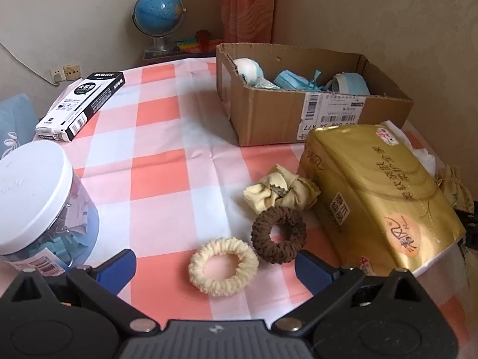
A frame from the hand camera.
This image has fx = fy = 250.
Q: Estimate depth: the cardboard box at (264,116). In centimetres, please. Round it. Just the number.
A: 22
Q: Set the gripper width for the cream scrunchie at (214,287): how wide is it, in centimetres? Round it. Just the number.
A: 5
Q: depth of the cream scrunchie at (214,287)
In centimetres, please. Round it. Just the number.
A: 15
Q: Estimate how far from the lens the beige scrunchie at (282,187) is. In centimetres, please. Round it. Just the number.
A: 19
